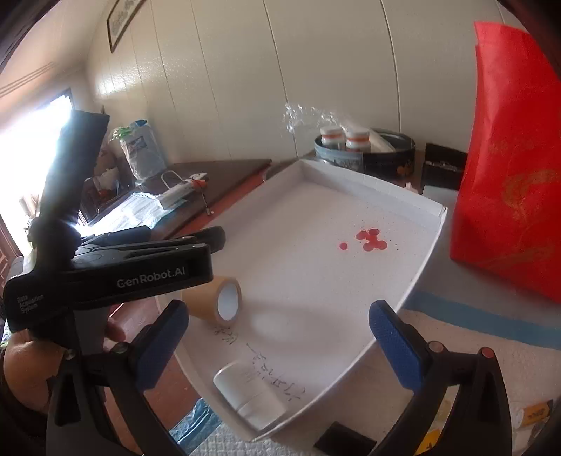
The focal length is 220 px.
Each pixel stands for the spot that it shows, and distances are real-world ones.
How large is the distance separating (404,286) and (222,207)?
0.559 meters

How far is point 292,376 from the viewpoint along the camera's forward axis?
16.3 centimetres

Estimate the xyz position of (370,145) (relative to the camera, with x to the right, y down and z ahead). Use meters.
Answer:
(0.197, -0.197, 0.403)

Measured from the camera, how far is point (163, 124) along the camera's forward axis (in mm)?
1155

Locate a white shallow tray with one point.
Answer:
(417, 266)

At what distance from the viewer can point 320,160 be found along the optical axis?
1.531ft

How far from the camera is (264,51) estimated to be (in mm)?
558

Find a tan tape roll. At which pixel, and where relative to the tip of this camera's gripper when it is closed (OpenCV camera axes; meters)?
[214,298], offset (-0.062, 0.021, 0.062)

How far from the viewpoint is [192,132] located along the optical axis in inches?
41.22

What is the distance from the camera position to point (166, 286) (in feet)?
0.300

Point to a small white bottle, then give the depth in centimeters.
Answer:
[245,393], 13.3 centimeters

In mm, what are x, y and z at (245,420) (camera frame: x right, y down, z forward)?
(-25, 137, 117)

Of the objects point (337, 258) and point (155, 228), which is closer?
point (337, 258)

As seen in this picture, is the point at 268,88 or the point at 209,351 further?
the point at 268,88

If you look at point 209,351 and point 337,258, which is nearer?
point 209,351

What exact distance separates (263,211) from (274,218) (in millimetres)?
23

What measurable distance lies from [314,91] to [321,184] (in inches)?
18.10

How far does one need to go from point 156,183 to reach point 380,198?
1.114 metres

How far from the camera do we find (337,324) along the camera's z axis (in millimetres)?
190

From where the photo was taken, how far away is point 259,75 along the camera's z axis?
25.16 inches
